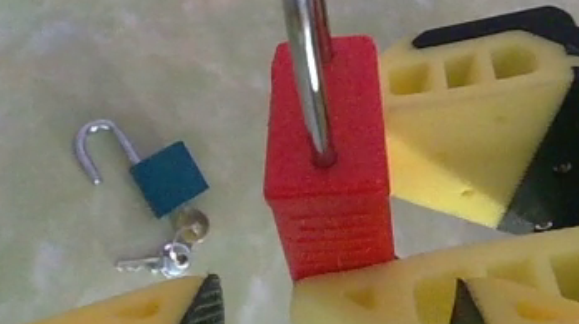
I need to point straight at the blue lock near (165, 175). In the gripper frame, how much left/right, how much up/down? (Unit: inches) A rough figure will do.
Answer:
You'd move 3 inches to the left and 4 inches down.
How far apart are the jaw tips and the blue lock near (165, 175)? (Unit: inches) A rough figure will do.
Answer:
The gap is 7 inches.
